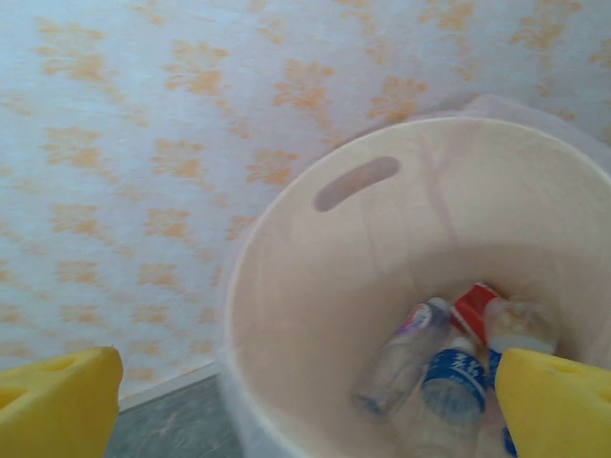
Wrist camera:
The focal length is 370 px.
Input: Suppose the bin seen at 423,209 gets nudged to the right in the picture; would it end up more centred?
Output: no
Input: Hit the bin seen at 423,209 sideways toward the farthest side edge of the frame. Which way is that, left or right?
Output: left
